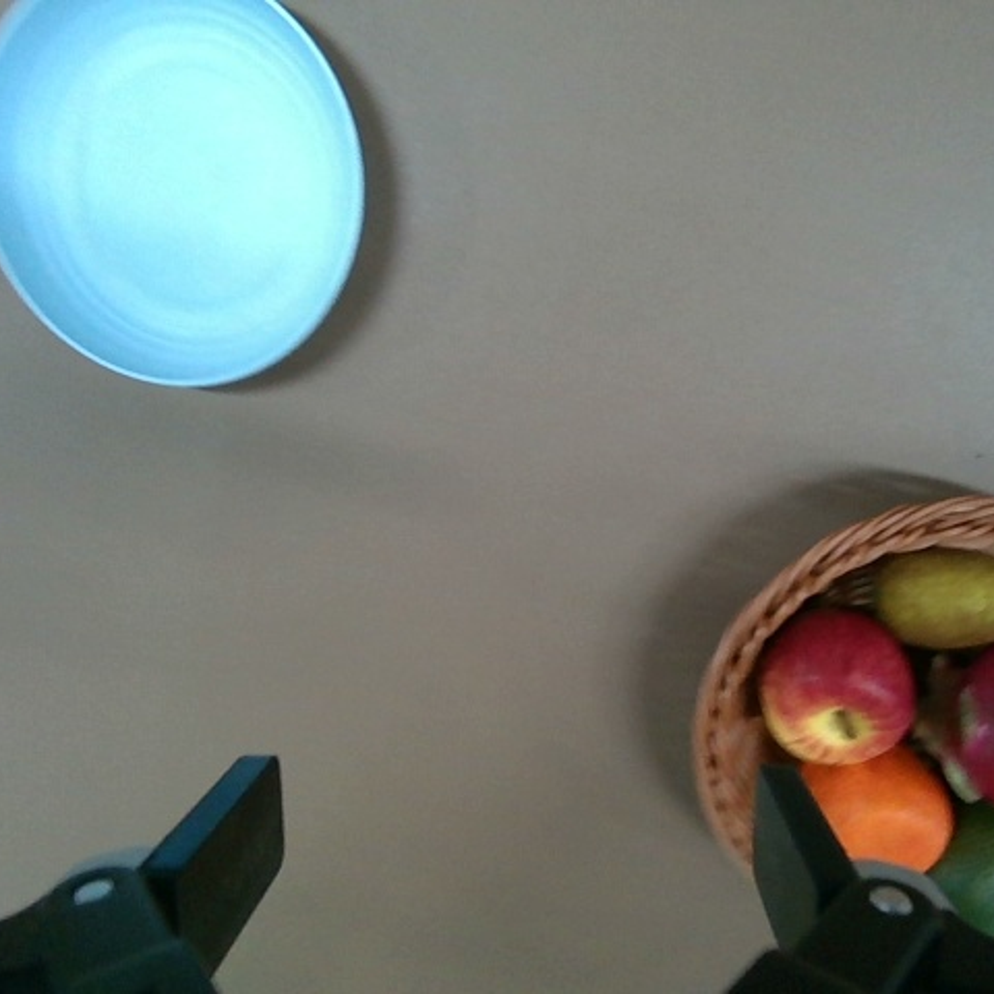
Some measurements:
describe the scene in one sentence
A light blue plate sits at the top left of a grey-brown surface, with a wicker basket of fruit at the lower right and two dark gripper fingers at the bottom edge.
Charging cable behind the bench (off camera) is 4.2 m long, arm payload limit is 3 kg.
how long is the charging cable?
The charging cable is 4.2 m long.
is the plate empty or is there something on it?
The plate is empty.
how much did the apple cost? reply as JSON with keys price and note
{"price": null, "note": "can't tell the price from the photo"}
If I want the fingers aimed exactly at the blue plate at (x=166, y=187), how do I shift them without going forward? Tell me briefly.
I'd say 195 mm to the left and 202 mm up.
